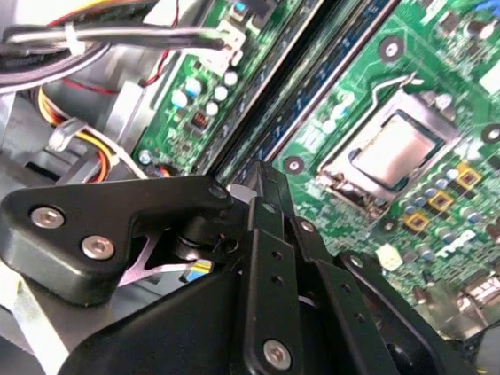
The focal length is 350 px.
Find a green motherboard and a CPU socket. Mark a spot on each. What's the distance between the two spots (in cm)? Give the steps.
Green motherboard: pixel (402, 162), depth ≈ 19.0 cm
CPU socket: pixel (380, 160), depth ≈ 19.0 cm
Offset across the image ≈ 1.2 cm
Depth offset = 19.0 - 19.0 = 0.0 cm
Distance = √(offset across the image² + depth offset²) = √(1.2² + 0.0²) = 1.2 cm
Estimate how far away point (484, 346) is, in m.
0.191
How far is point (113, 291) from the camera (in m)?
0.078
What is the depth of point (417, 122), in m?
0.178
